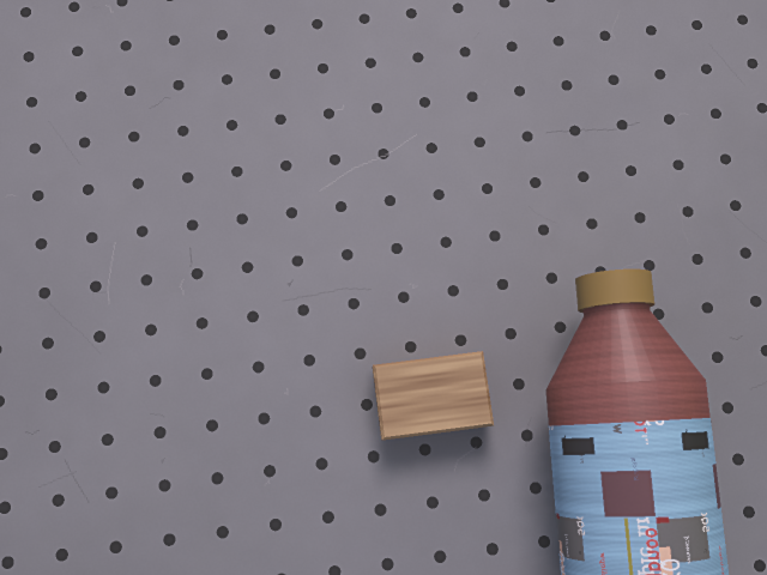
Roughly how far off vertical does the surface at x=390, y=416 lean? 90°
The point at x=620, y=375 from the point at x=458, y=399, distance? 69 millimetres
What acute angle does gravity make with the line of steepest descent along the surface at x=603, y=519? 50°
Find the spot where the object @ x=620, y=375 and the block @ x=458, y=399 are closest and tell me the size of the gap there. 22 millimetres
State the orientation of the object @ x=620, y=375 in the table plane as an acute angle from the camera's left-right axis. 87°
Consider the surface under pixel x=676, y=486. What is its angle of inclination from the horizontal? 10°
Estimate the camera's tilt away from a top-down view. 10°
